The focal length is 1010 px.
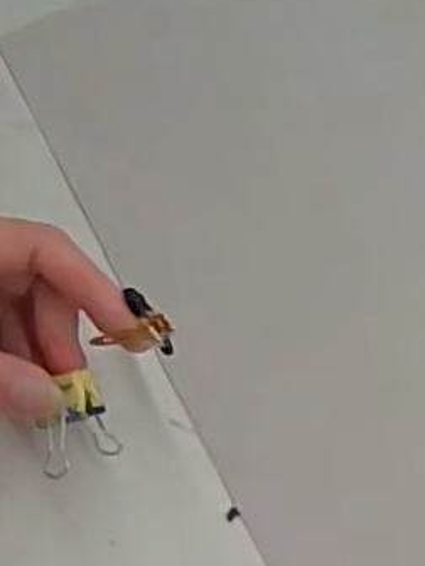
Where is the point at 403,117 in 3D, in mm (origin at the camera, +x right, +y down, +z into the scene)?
(89, -77, 473)

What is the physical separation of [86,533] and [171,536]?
3.0cm

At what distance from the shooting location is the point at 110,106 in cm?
47.6

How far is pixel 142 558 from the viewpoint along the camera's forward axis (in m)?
0.359

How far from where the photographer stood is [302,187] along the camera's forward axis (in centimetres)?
49.6

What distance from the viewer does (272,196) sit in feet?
1.632

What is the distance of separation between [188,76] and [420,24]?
0.107m

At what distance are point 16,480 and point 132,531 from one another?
0.046m

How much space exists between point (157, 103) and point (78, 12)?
0.057m

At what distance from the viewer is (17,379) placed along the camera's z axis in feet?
1.111

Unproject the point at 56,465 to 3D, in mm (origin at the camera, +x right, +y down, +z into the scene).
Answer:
(-53, 62, 341)

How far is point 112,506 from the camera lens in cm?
36.6

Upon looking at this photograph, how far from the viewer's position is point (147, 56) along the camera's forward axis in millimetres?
466

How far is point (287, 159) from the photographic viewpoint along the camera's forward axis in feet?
1.614

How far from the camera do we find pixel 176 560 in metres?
0.361

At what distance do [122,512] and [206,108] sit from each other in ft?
0.670

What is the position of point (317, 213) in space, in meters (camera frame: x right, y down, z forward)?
(0.052, -0.034, 0.499)
